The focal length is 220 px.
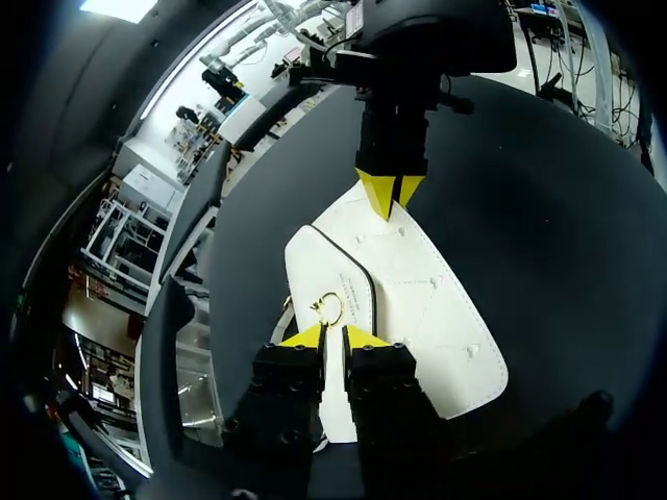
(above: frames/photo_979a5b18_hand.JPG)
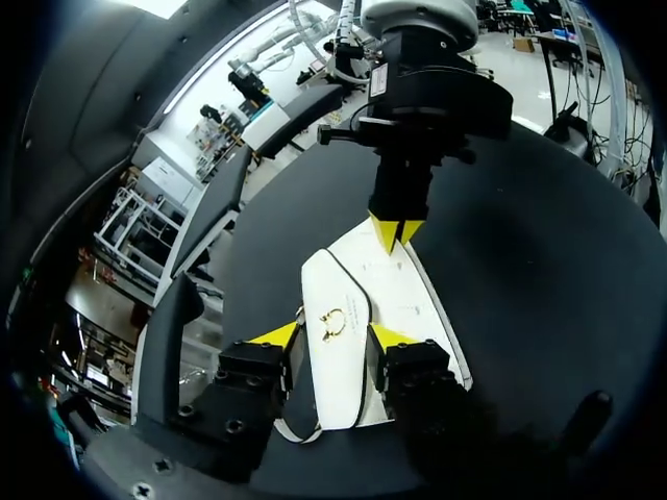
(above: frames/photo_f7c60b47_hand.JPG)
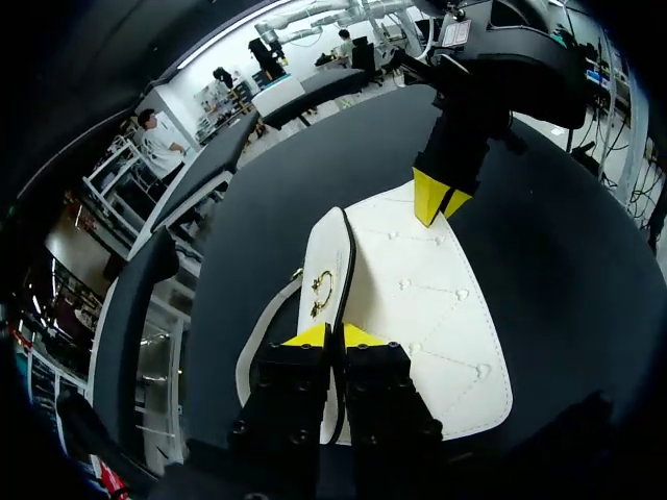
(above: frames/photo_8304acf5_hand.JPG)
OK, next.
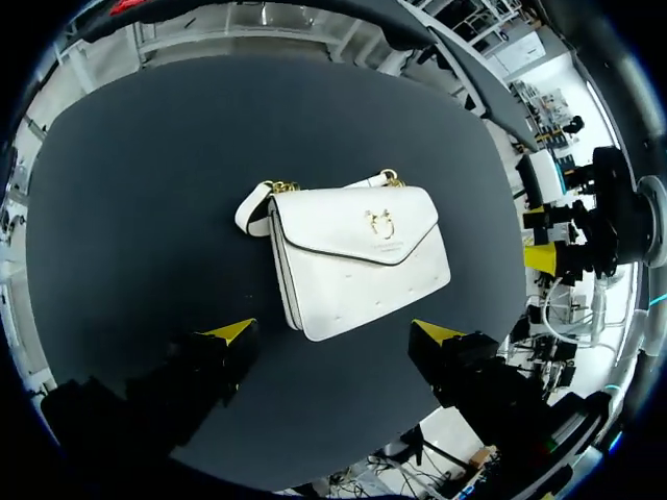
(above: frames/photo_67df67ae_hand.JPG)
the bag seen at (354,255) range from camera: 0.20 m
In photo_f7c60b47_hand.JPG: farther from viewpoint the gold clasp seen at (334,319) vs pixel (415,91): the gold clasp seen at (334,319)
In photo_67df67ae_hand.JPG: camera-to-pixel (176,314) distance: 0.18 m
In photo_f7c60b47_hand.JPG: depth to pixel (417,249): 0.25 m
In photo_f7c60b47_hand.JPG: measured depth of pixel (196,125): 4.00 m
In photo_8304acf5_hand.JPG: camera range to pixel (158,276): 0.75 m
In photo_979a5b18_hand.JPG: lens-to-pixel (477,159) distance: 0.20 m
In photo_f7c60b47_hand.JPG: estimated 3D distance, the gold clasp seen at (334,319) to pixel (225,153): 5.61 m
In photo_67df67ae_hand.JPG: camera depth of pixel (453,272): 0.35 m
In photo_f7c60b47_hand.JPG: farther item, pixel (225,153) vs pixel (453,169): pixel (225,153)
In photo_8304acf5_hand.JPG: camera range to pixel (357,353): 0.08 m
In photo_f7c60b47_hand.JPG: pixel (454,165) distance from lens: 0.28 m
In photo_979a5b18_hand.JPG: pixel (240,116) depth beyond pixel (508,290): 1.03 m
